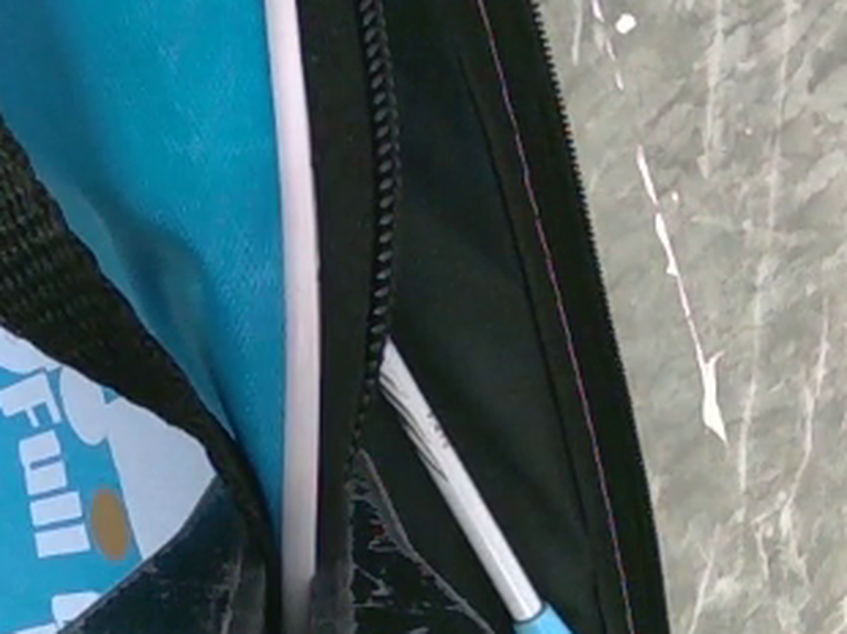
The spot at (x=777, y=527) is 0 mm above the tabletop.
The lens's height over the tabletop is 356 mm.
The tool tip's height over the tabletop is 216 mm.
